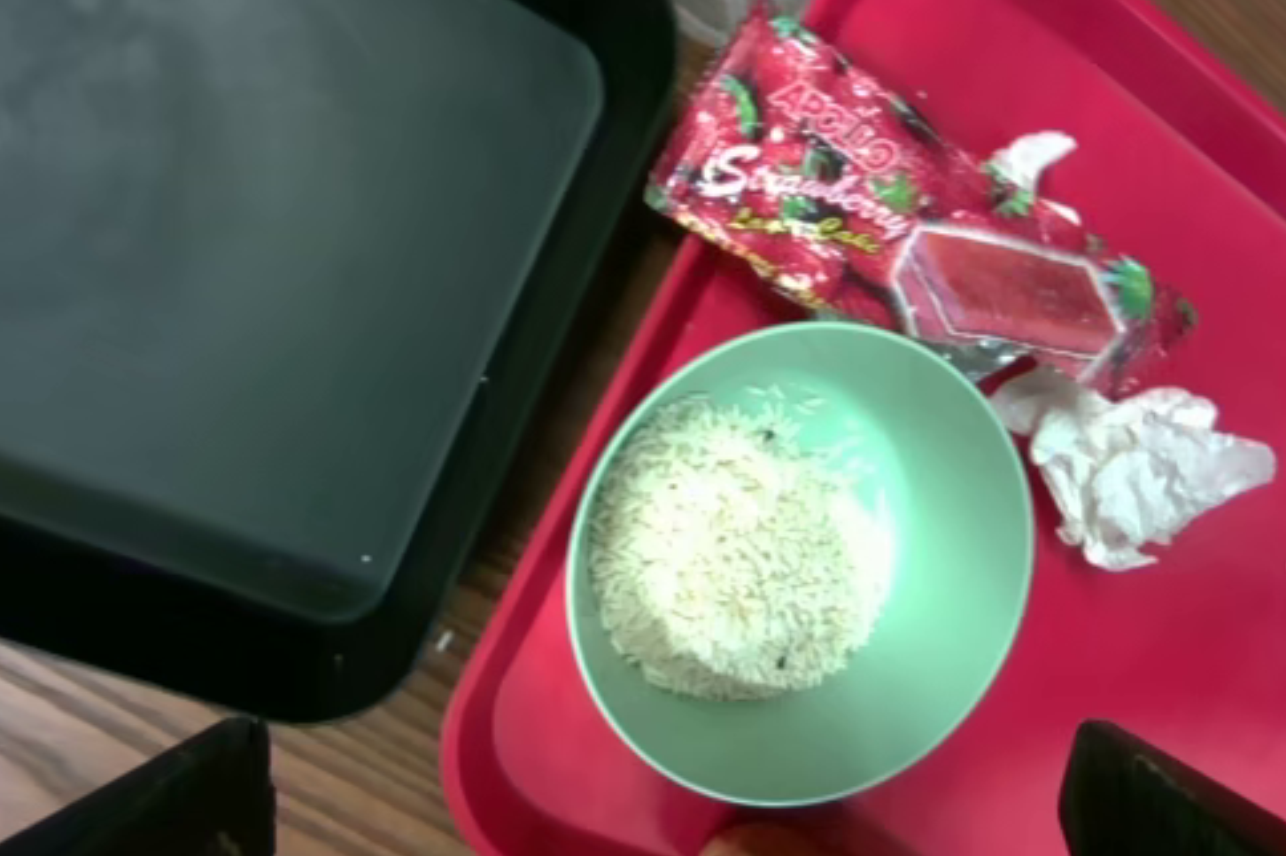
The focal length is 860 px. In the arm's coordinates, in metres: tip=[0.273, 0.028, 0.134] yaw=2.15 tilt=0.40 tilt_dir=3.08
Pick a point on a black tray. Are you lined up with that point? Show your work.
Black tray: pixel (189, 346)
Going straight down, the gripper lands at: (548, 527)
Error right in the picture ≈ -0.084 m
Error up in the picture ≈ 0.044 m
Picture right, in the arm's axes = (cos(yaw), sin(yaw)) = (cos(2.15), sin(2.15)) = (-0.547, 0.837)
Picture up, in the arm's axes = (-sin(yaw), cos(yaw)) = (-0.837, -0.547)
Move = error right × picture right + error up × picture up = -0.084 × (-0.547, 0.837) + 0.044 × (-0.837, -0.547) = (0.009, -0.094) m
Target = tip + move = (0.273, 0.028) + (0.009, -0.094) = (0.282, -0.066) m
Length of the move = √(0.009² + (-0.094)²) = 0.094 m
Lined up (within 0.02 m)? 0.094 ≥ 0.02, so no
